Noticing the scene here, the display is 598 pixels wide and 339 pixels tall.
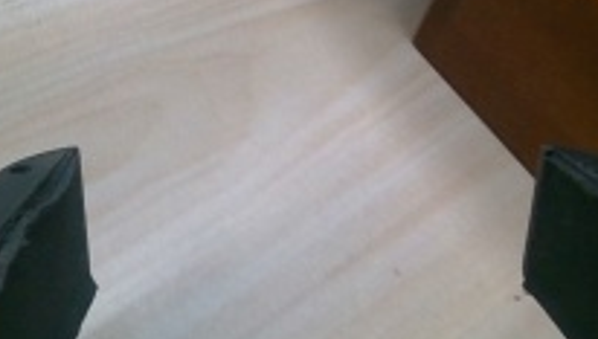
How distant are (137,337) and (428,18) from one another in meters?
0.116

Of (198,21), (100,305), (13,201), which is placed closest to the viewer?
(13,201)

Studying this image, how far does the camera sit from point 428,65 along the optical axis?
0.615 ft

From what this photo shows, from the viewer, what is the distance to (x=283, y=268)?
0.147m

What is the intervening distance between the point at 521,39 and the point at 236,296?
92 mm

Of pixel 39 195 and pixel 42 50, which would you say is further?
pixel 42 50

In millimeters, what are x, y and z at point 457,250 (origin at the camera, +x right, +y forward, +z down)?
(38, 159, 20)

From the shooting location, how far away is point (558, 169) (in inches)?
3.52

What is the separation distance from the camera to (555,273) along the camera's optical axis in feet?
0.296

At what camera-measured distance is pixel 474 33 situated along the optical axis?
0.168 m

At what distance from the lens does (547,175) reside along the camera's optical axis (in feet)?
0.300

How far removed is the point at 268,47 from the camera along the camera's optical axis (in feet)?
0.585

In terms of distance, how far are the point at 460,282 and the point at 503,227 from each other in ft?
0.069

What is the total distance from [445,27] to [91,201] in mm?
105

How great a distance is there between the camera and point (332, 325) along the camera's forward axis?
143 millimetres

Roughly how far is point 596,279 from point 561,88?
0.271 ft

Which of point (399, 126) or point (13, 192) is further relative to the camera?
point (399, 126)

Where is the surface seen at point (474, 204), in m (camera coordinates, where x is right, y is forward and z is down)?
(0.045, 0.167, 0.009)

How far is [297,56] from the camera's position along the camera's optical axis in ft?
0.587

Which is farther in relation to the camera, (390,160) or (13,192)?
(390,160)

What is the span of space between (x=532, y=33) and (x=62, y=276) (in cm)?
12.3

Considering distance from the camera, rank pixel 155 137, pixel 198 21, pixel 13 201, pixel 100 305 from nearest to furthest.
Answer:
1. pixel 13 201
2. pixel 100 305
3. pixel 155 137
4. pixel 198 21

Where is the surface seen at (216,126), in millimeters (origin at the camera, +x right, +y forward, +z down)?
(-22, 162, -11)
